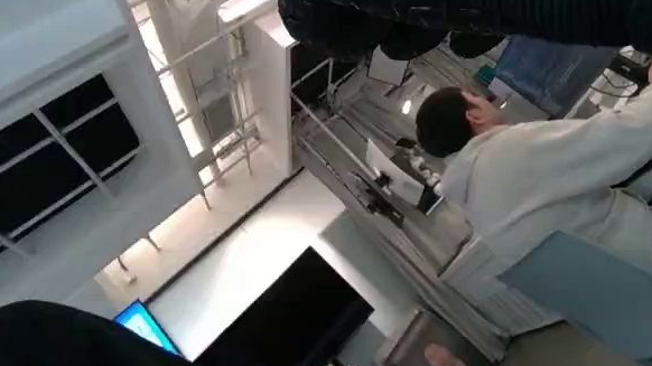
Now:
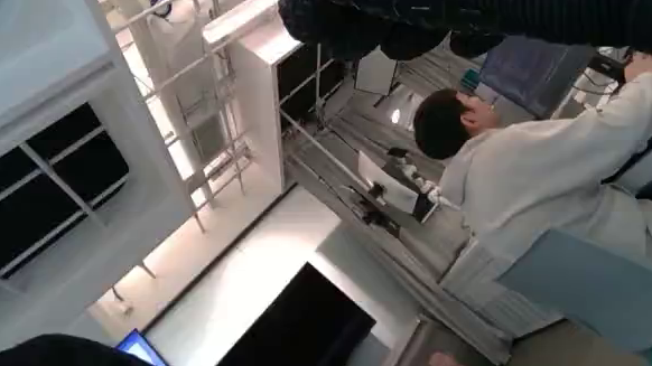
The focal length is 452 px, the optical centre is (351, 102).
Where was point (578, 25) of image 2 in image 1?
on the gripper
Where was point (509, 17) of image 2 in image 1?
on the gripper
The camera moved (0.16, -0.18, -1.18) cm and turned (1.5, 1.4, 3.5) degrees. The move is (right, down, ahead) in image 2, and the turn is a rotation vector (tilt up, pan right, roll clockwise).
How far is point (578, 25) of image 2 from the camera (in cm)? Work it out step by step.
Match in image 1: it moves with the camera, so can't triangulate
Depth by eye ~ 5.8 cm
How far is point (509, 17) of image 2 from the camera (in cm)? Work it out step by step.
Match in image 1: it moves with the camera, so can't triangulate
Depth by eye ~ 6.3 cm
